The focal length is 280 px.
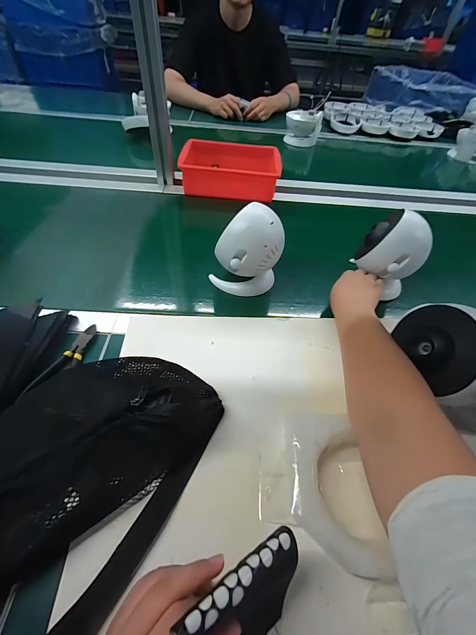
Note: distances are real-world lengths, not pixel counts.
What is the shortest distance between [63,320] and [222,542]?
0.340m

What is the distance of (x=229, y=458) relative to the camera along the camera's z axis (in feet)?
1.033

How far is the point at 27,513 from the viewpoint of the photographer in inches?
9.31

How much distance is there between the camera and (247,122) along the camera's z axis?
1.106 m

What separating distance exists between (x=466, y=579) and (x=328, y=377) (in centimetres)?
22.8

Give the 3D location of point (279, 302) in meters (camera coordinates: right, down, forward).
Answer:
(0.072, -0.025, 0.482)

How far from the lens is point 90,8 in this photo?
5.421 feet

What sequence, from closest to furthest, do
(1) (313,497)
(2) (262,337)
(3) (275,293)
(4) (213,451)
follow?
1. (1) (313,497)
2. (4) (213,451)
3. (2) (262,337)
4. (3) (275,293)

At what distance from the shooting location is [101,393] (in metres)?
0.293

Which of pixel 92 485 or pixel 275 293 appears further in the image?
pixel 275 293

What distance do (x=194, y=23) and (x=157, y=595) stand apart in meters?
1.686

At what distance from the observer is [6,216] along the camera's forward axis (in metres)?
0.543

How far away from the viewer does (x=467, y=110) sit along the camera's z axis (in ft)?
4.160

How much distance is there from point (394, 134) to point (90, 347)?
51.24 inches

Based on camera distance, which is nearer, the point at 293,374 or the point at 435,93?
the point at 293,374

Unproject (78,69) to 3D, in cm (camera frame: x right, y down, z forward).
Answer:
(-103.3, -160.9, 181.1)

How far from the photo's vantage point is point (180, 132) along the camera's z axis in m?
1.053

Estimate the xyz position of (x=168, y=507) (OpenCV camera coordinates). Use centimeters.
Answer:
(-6.9, 18.8, 27.6)

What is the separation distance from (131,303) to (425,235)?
475mm

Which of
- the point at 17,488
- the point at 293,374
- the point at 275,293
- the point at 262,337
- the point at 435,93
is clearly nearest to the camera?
the point at 17,488

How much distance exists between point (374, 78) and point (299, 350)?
6.100ft

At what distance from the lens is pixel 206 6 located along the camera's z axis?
1110 millimetres

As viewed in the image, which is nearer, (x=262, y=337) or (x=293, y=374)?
(x=293, y=374)
